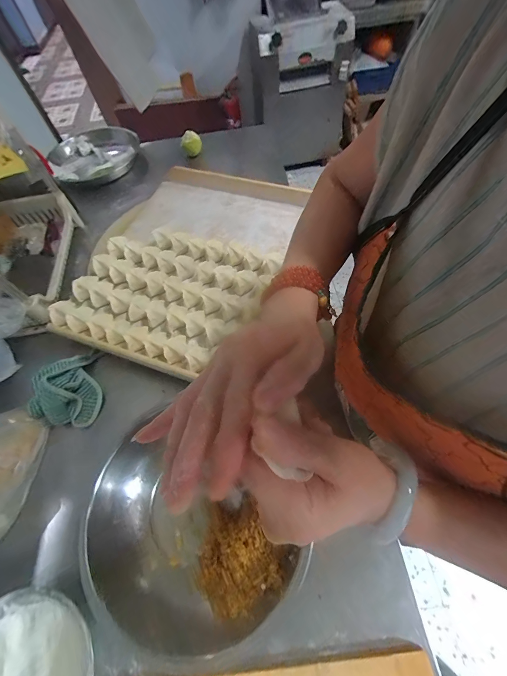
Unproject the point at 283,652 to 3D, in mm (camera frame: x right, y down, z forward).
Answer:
(36, 382, 348)

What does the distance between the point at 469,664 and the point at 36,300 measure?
1.592m

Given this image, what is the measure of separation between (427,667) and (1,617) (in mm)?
522

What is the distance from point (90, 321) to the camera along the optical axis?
1.725 feet

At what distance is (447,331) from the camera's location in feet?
0.659

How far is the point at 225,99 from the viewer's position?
1.976m

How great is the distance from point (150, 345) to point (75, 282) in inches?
8.67

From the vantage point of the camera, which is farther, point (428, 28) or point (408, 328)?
point (428, 28)

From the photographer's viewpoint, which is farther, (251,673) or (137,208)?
(137,208)

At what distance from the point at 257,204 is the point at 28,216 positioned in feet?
1.935

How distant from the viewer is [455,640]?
932mm

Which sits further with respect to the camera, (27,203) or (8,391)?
(27,203)

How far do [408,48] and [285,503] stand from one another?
281.5 cm

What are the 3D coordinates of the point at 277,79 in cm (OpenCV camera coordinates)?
(13.5, -143.1, 158.9)

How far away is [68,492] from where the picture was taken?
51.7 centimetres

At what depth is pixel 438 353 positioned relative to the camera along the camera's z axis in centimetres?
20.2

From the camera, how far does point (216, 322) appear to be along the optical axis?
0.515 m

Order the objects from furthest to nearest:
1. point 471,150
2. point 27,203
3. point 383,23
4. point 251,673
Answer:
point 383,23 → point 27,203 → point 251,673 → point 471,150

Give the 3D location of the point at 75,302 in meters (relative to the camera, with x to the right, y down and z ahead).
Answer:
(-0.360, -0.072, 0.579)

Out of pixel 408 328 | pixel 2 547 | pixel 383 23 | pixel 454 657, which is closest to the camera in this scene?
pixel 408 328

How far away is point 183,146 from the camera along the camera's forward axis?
0.852 metres

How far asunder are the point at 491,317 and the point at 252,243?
20.67 inches

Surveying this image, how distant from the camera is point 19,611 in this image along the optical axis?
1.204 feet
